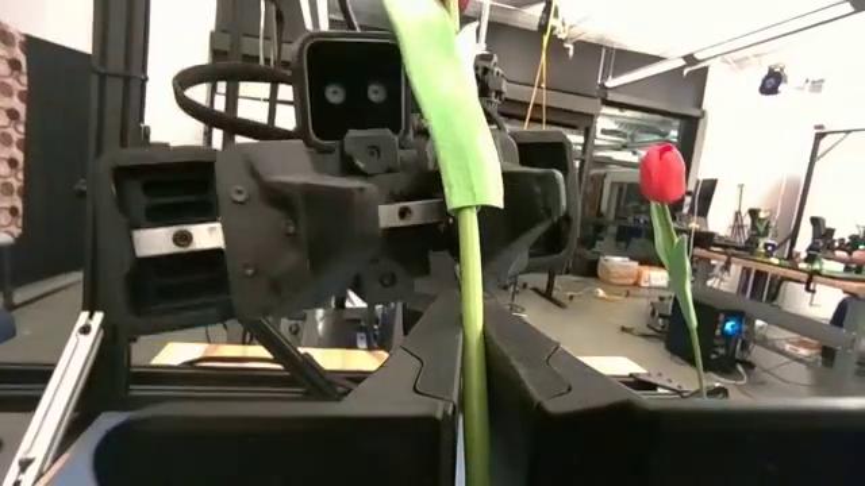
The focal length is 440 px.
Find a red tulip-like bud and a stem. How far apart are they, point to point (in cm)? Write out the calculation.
Red tulip-like bud: pixel (662, 166), depth ≈ 32.5 cm
Stem: pixel (476, 427), depth ≈ 8.0 cm
Gap across the image ≈ 18.7 cm
Depth gap = 32.5 − 8.0 = 24.5 cm
Total distance = √(gap across the image² + depth gap²) = √(18.7² + 24.5²) = 30.8 cm
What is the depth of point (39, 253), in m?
2.78
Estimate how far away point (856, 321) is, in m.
2.42
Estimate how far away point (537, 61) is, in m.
4.66
